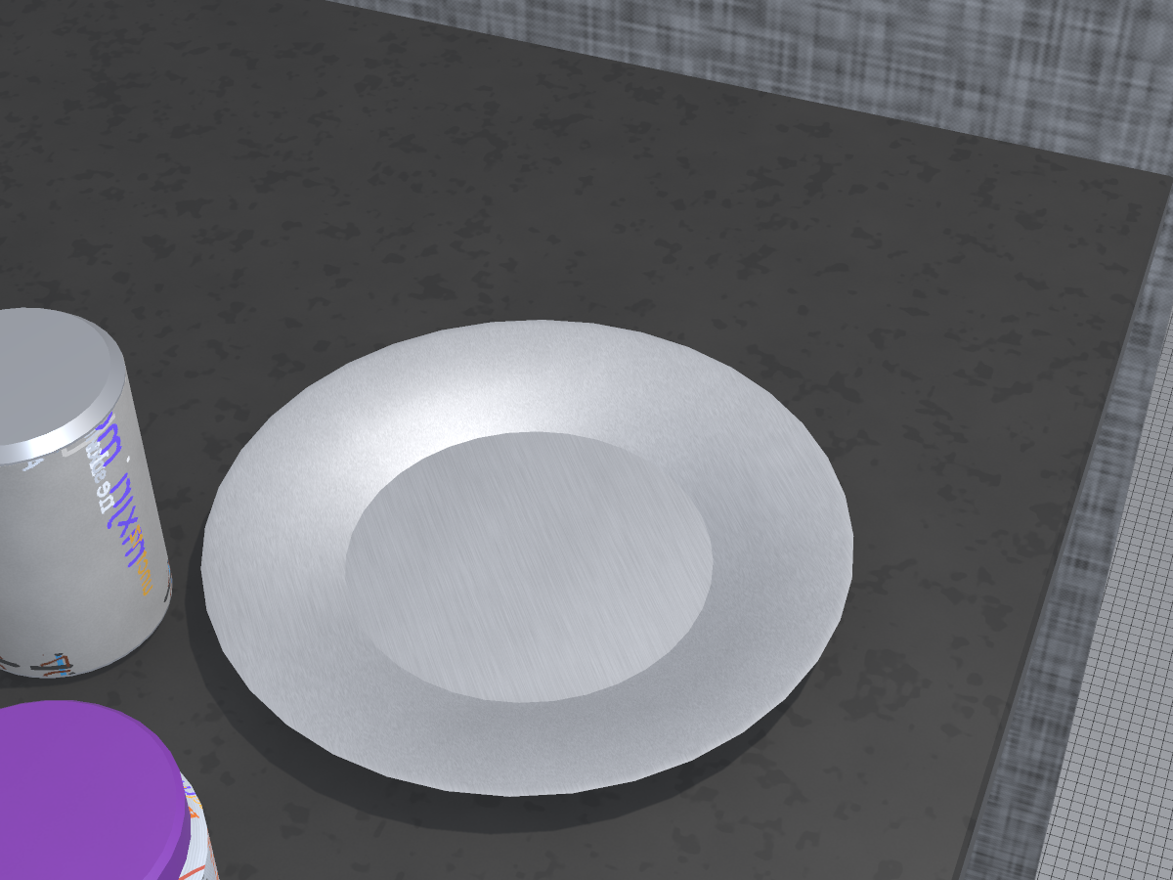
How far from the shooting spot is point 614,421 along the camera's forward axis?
0.795m

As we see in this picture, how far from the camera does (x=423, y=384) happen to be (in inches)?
31.60

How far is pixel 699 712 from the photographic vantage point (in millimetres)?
684

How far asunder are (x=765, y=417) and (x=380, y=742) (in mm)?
202

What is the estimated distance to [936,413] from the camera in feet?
2.647

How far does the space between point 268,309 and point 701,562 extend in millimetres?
226

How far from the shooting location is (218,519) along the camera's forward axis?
74.5 centimetres

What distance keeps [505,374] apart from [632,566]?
0.106 meters

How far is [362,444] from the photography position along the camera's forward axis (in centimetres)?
78.3

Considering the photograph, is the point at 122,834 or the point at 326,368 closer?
the point at 122,834

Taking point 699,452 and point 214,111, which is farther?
point 214,111

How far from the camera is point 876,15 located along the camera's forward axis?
980 millimetres

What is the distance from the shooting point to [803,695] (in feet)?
2.320

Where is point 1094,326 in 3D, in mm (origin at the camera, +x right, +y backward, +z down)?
(205, -843, -46)

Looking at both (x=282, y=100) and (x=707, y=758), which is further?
(x=282, y=100)

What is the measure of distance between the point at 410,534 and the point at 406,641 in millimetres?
51

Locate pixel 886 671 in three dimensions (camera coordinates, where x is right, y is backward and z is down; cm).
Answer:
(10.3, -71.4, 7.9)
